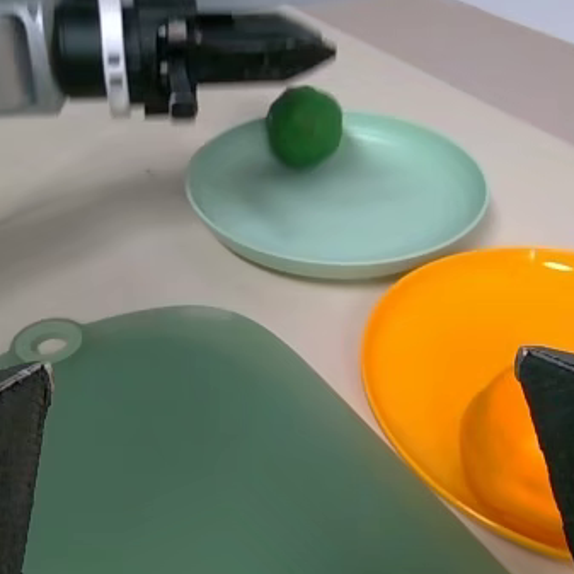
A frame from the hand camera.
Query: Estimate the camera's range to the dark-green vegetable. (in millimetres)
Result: 446 mm.
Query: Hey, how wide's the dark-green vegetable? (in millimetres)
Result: 55 mm.
